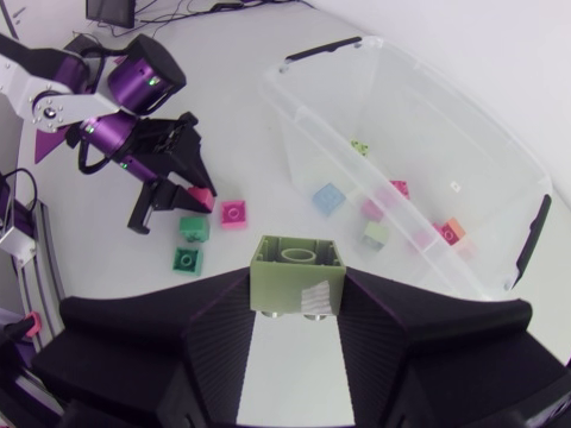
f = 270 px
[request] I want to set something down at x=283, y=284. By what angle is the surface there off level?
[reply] Roughly 35 deg.
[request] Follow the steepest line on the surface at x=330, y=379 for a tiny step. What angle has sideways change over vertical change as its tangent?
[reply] Roughly 90 deg.
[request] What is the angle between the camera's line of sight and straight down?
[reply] Roughly 26 deg.
